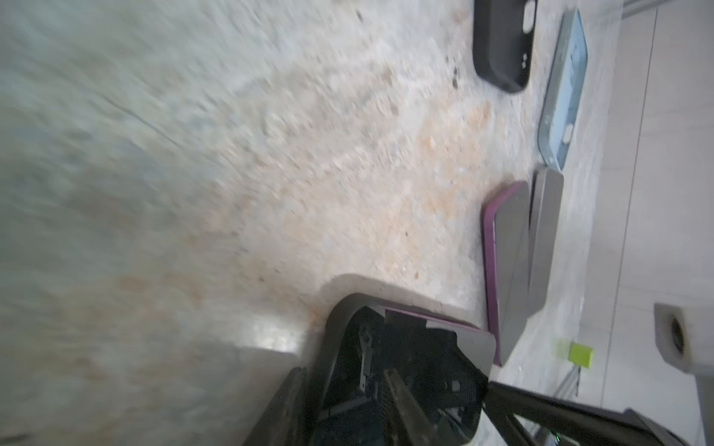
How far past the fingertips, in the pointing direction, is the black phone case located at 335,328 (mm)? Roughly 12 millimeters ahead of the tips.
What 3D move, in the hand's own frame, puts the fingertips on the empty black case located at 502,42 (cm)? The gripper should go 11.2 centimeters right, 12.4 centimeters up and 14.7 centimeters forward.
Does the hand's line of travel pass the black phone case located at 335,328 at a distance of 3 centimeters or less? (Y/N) Y
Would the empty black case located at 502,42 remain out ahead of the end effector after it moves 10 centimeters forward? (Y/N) Y
